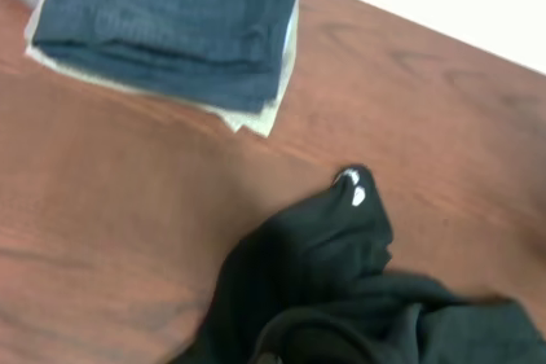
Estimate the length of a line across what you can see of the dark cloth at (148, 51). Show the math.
True size ≈ 24.6 cm
Endpoints: (43, 51), (282, 51)
Size in pixels = 282 - 43 = 239 px
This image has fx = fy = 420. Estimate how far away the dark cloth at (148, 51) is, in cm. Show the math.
Distance from the camera = focal length * true size / size in pixels = 420 * 24.6 / 239 = 43.2 cm
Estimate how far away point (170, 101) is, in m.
0.48
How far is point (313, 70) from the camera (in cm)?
56.7
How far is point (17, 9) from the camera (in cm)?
47.5
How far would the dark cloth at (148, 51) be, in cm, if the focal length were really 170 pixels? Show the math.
Distance from the camera = focal length * true size / size in pixels = 170 * 24.6 / 239 = 17.5 cm
